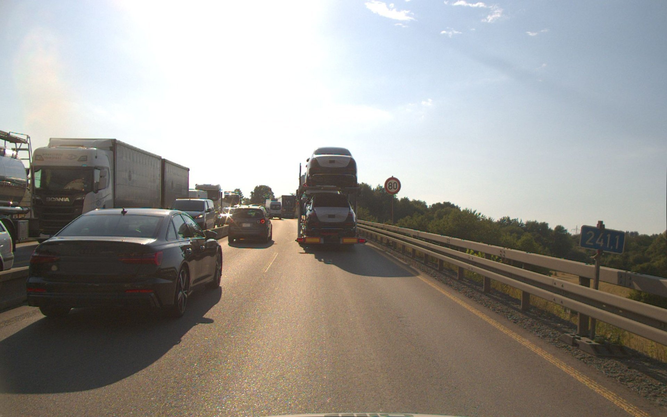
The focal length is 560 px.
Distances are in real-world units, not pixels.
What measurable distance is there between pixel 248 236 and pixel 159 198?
9.01 m

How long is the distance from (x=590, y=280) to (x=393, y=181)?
1817cm

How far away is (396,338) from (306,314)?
6.50 ft

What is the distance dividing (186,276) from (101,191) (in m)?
15.0

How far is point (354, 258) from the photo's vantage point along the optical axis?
17.9 m

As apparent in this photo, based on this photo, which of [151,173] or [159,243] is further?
[151,173]

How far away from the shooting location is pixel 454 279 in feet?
42.4

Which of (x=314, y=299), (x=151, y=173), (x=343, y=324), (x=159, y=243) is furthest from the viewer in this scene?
(x=151, y=173)

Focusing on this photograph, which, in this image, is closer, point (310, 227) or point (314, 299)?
point (314, 299)

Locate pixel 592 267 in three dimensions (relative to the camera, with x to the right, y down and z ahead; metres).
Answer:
(3.12, 0.72, 6.90)

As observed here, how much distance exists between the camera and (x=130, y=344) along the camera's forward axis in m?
6.23

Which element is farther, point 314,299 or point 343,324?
point 314,299

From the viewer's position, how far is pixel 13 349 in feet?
19.6

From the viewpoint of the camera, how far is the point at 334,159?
19910 millimetres

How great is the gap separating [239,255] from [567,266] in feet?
39.3

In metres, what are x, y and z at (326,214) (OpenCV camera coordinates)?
(-0.46, 0.32, 19.94)

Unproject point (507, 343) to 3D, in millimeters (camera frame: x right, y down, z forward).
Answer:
(1961, 1542, 6541)

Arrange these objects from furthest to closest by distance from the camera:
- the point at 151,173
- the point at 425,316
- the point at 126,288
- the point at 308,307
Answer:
the point at 151,173, the point at 308,307, the point at 425,316, the point at 126,288

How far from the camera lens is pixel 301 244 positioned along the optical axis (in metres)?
24.1

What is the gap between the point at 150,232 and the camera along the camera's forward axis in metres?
6.96

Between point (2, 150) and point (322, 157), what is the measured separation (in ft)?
32.5

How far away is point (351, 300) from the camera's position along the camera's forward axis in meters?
9.48

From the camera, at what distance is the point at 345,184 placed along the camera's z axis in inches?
949
